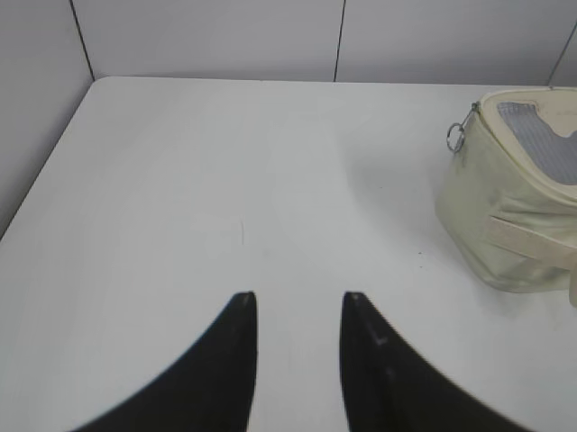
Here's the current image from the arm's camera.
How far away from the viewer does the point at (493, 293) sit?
40 centimeters
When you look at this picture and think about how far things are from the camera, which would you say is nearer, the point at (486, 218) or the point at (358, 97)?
the point at (486, 218)
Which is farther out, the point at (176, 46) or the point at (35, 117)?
the point at (176, 46)
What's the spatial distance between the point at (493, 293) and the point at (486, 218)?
7 centimeters
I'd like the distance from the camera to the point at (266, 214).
45 centimeters
